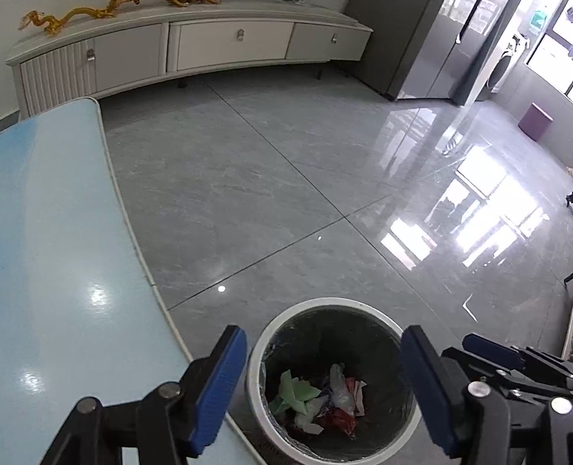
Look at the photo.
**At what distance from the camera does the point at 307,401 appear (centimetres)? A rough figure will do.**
46 cm.

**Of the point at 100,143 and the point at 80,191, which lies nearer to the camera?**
The point at 80,191.

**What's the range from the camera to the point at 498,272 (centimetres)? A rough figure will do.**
94 cm.

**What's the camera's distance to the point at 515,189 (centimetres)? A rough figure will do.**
145 cm.

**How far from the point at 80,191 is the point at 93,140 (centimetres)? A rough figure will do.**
8 cm.

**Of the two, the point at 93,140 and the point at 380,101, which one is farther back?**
The point at 380,101.

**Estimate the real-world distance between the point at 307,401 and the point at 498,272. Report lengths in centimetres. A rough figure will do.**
92 cm.

